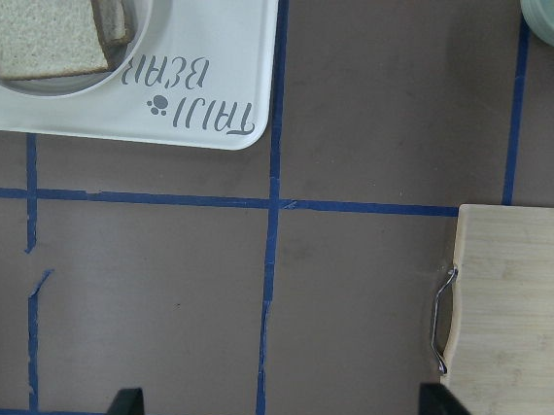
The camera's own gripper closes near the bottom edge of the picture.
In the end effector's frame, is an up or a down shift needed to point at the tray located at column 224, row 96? In the gripper's own frame, pointing straight at the tray located at column 224, row 96 requires the gripper to move up.
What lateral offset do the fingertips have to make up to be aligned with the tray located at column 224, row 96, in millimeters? 33 millimeters to the left, roughly.
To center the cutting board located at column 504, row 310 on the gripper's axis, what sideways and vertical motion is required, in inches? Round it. You'd move 10 inches to the right and 2 inches down.
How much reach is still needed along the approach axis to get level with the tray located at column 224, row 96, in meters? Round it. 0.30 meters ahead.
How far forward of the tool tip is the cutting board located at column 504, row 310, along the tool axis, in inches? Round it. 12 inches ahead.
